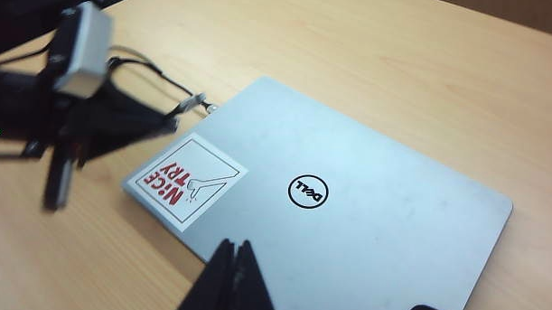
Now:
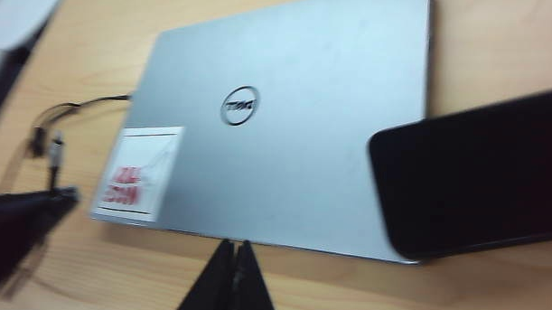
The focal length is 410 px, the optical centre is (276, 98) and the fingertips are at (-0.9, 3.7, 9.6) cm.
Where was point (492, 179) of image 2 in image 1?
out of view
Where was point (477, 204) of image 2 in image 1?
out of view
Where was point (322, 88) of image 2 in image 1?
[386, 230]
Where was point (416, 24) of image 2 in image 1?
[486, 237]
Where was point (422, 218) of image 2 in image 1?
out of view
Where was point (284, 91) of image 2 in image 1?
[351, 208]
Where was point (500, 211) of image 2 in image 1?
out of view
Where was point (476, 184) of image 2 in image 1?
out of view
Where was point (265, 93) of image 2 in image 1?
[333, 196]
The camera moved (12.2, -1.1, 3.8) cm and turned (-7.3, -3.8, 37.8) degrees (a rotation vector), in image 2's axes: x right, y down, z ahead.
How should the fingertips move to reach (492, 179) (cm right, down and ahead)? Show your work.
In image 1: out of view, so can't triangulate
Depth by eye: about 22.9 cm
Right of the camera = (x - centre x) * depth / focal length = (492 - 276) * 22.9 / 410 = 12.1 cm
Down from the camera = (y - centre y) * depth / focal length = (179 - 98) * 22.9 / 410 = 4.5 cm
Offset = (right, down, depth) - fingertips = (12.1, 4.5, 22.9) - (-0.9, 3.7, 9.6) = (13.0, 0.8, 13.3) cm
Is that point where the fingertips would close? no
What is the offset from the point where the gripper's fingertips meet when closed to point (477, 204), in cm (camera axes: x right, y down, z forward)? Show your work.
In image 1: out of view, so can't triangulate
Depth by eye: about 22.5 cm
Right of the camera = (x - centre x) * depth / focal length = (477 - 276) * 22.5 / 410 = 11.0 cm
Down from the camera = (y - centre y) * depth / focal length = (204 - 98) * 22.5 / 410 = 5.8 cm
Offset = (right, down, depth) - fingertips = (11.0, 5.8, 22.5) - (-0.9, 3.7, 9.6) = (11.9, 2.1, 12.9) cm
Is that point where the fingertips would close? no
